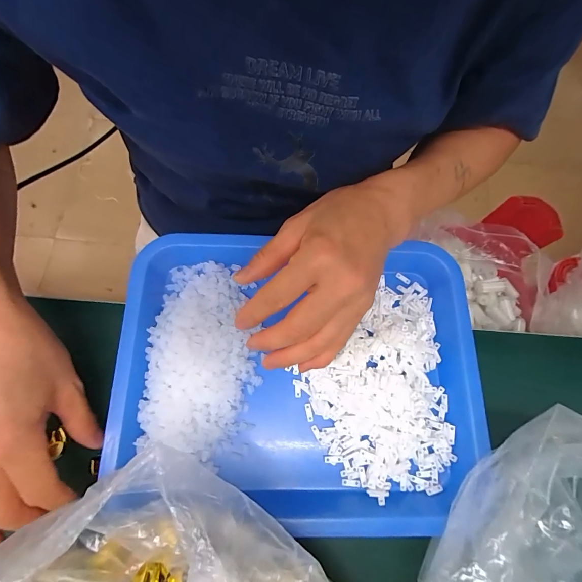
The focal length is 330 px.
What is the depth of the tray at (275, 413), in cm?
26.9
